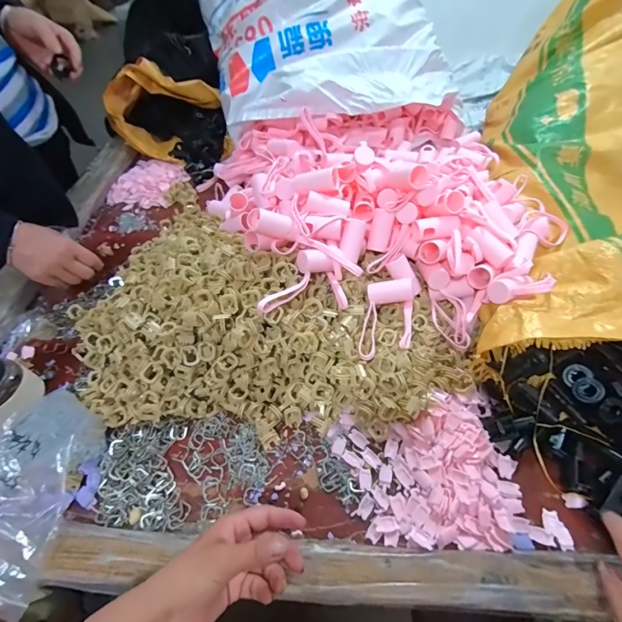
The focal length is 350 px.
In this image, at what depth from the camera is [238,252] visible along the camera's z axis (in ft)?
1.631

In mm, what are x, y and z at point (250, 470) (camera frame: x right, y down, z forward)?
(-70, 186, 403)

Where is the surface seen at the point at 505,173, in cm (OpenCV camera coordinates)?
(32.9, -23.3, 58.6)

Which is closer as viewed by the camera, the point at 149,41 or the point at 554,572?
the point at 554,572

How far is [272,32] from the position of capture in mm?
686

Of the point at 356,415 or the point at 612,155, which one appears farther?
the point at 612,155

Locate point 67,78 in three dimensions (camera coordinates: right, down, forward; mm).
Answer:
(-392, -374, 557)

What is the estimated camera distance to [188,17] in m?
0.957

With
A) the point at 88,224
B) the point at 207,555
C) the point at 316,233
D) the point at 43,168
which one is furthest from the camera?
the point at 88,224

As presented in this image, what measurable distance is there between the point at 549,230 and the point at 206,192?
64.1 centimetres

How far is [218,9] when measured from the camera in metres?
0.761

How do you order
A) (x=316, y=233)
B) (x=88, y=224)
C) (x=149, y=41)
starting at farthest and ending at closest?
(x=149, y=41) > (x=88, y=224) > (x=316, y=233)

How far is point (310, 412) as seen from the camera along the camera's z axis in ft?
1.437

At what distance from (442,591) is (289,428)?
0.715 feet

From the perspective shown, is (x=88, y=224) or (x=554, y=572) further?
(x=88, y=224)

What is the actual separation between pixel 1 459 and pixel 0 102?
52.6 cm

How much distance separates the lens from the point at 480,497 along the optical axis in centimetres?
36.7

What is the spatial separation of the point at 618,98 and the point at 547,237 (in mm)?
279

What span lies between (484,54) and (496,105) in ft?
0.848

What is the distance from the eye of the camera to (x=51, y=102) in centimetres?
61.6

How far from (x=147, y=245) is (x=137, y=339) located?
0.804ft

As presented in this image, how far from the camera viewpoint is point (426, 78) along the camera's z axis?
0.717 meters

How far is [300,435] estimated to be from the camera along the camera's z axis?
42.7 cm
